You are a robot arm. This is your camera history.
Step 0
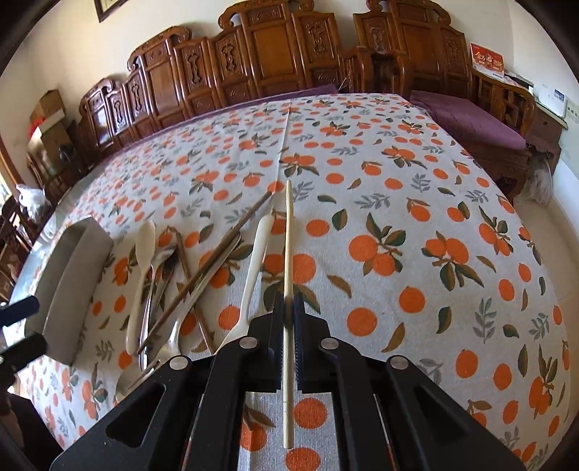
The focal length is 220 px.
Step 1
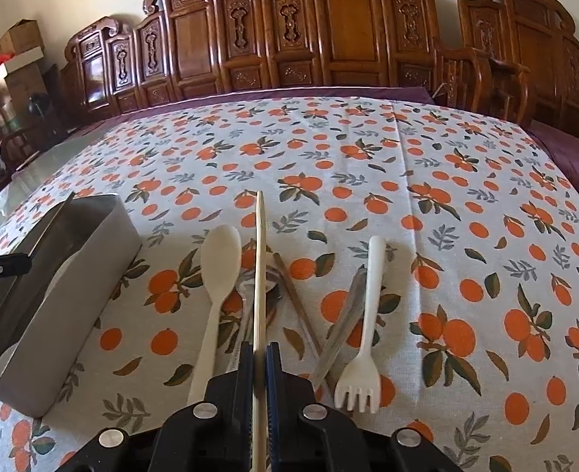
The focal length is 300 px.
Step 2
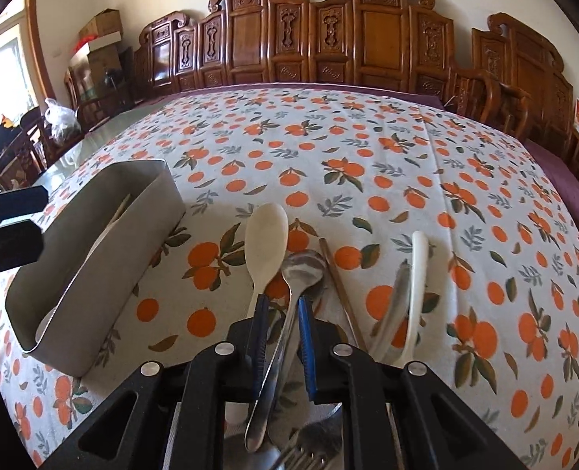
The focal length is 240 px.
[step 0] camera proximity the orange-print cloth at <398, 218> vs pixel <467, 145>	orange-print cloth at <398, 218>
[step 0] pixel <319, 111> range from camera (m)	0.404
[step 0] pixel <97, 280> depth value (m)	0.217
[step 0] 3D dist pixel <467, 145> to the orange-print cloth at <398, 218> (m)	0.686
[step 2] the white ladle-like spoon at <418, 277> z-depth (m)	0.153
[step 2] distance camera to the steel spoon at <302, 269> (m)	0.164
